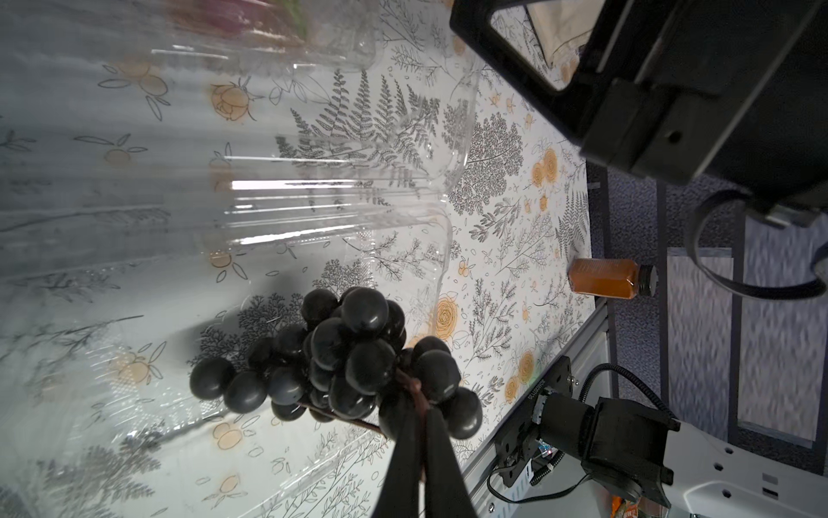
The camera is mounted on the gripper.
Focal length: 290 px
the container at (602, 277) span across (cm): 5.3
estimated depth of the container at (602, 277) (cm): 43.3
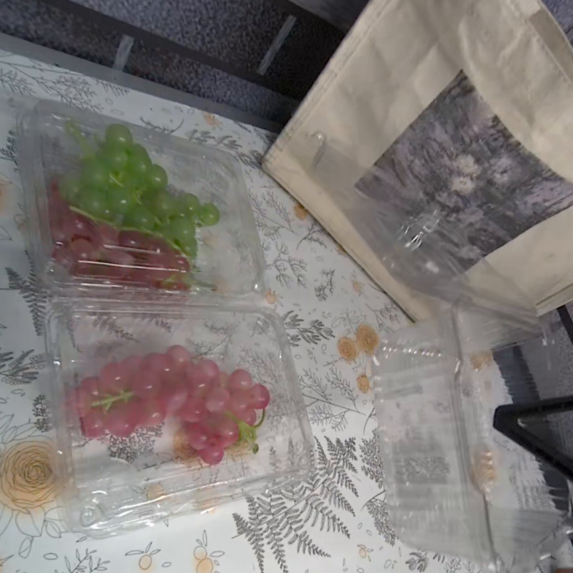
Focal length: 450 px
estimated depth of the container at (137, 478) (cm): 31.3
